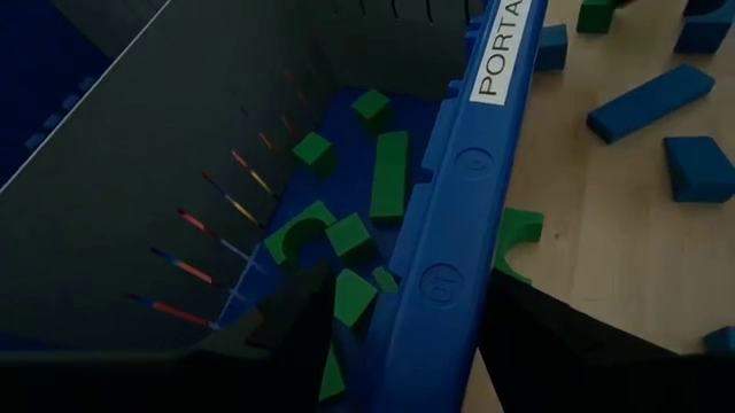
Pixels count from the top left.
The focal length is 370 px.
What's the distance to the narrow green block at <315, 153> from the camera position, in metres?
0.334 metres
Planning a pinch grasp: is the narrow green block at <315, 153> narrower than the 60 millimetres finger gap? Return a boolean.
True
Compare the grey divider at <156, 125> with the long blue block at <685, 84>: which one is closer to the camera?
The grey divider
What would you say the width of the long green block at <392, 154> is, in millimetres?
27 millimetres
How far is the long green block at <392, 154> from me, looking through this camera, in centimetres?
32.2 centimetres
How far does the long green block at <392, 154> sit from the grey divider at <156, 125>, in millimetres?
178 millimetres
